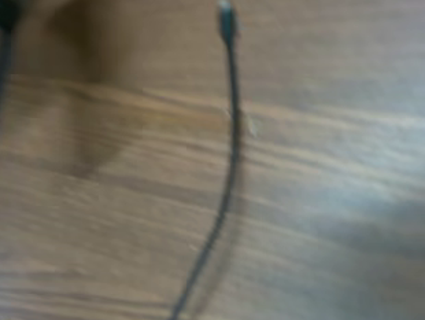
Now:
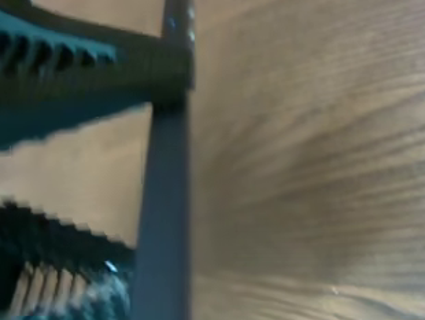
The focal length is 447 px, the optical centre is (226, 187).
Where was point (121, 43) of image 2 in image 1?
moved
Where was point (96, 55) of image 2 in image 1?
moved
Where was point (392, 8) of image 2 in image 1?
out of view
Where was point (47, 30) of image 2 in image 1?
moved
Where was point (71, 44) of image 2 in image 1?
moved
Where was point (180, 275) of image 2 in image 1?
on the gripper
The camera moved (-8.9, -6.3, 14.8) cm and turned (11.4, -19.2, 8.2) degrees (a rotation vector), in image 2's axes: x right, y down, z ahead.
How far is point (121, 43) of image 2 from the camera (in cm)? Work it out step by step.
Match in image 1: it moved, so can't triangulate
Estimated depth: about 9.3 cm
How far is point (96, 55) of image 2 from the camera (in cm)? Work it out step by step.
Match in image 1: it moved, so can't triangulate
Estimated depth: about 9.3 cm
